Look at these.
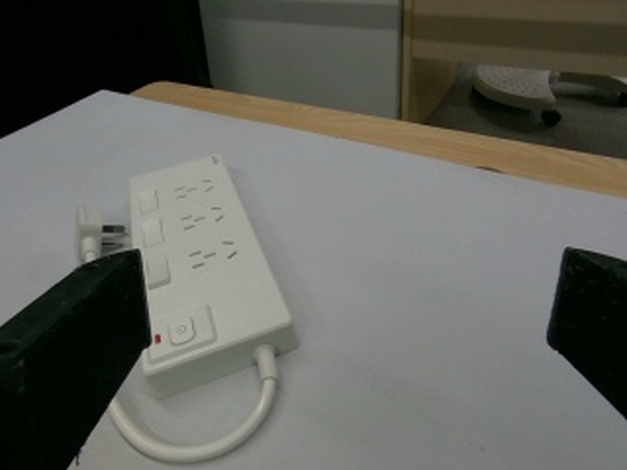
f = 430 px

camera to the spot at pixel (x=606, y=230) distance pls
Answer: Depth: 304mm.
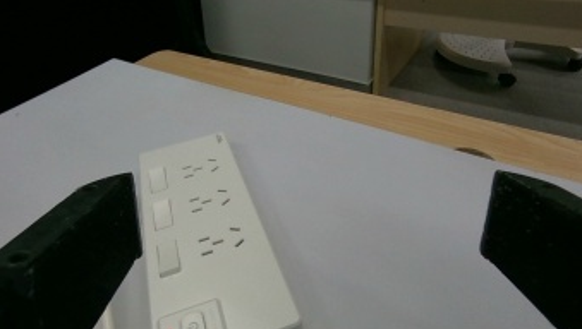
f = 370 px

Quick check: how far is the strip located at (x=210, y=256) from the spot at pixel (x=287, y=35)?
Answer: It's about 1407mm.
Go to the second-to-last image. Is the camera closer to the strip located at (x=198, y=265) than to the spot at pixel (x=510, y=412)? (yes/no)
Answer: no
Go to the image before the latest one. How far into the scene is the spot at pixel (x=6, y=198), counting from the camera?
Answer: About 420mm.
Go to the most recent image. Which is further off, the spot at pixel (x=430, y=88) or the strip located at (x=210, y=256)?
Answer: That's the spot at pixel (x=430, y=88).
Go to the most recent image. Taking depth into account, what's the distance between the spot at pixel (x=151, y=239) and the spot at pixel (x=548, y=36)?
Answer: About 1353mm.
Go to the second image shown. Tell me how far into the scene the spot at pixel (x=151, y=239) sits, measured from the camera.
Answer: Roughly 269mm.
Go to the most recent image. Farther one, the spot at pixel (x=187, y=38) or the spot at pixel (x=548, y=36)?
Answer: I'd go with the spot at pixel (x=187, y=38).
